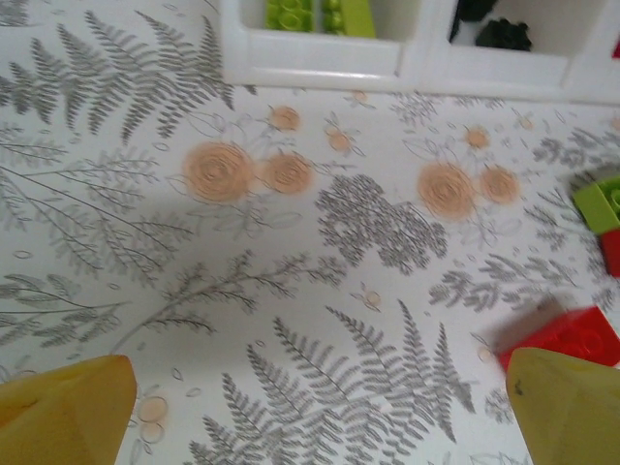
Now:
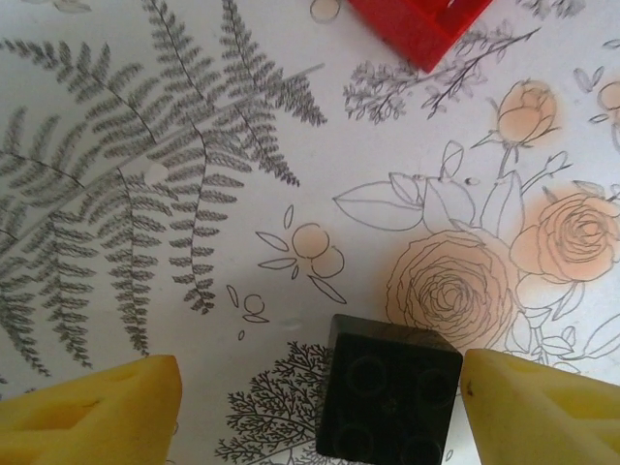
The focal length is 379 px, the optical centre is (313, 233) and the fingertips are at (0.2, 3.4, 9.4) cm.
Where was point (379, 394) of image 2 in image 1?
out of view
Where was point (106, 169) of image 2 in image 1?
[362, 395]
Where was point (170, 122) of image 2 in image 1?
[401, 382]
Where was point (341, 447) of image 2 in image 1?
out of view
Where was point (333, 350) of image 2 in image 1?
out of view
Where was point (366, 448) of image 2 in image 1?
out of view
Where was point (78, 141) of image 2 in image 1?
[353, 375]
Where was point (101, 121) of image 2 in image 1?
[367, 368]
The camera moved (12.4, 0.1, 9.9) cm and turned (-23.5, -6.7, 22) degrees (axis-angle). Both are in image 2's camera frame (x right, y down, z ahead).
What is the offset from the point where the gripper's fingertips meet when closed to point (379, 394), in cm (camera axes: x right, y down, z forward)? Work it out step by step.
Match in image 1: out of view, so can't triangulate
Depth: about 9.1 cm
Right of the camera = (x - centre x) * depth / focal length = (379 - 313) * 9.1 / 379 = 1.6 cm
Down from the camera = (y - centre y) * depth / focal length = (394 - 233) * 9.1 / 379 = 3.9 cm
Offset = (right, down, depth) - fingertips = (1.6, 3.9, 9.1) - (0.2, 3.4, 9.4) = (1.4, 0.5, -0.3) cm
Would closing now pinch that exact spot? yes
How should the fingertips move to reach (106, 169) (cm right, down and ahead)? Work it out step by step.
Match in image 1: (362, 395)
Lens distortion: small
With the camera's turn undone = (362, 395) rotated by (23.5, 6.7, -22) degrees = (429, 200)
Disparity in x = 429 - 106 = 323 px
Pixels from centre = 429 - 313 = 116 px
Depth = (focal length * move right - pixels from centre * move ahead) / disparity = (379 * 12.4 - 116 * 9.9) / 323 = (4699.6 - 1148.4) / 323 = 3551.2 / 323 = 11.0 cm
Right of the camera = (x - centre x) * depth / focal length = (106 - 313) * 11.0 / 379 = -6.0 cm
Down from the camera = (y - centre y) * depth / focal length = (169 - 233) * 11.0 / 379 = -1.9 cm
Offset = (right, down, depth) - fingertips = (-6.0, -1.9, 11.0) - (0.2, 3.4, 9.4) = (-6.2, -5.3, 1.6) cm
Would closing now pinch that exact spot? no
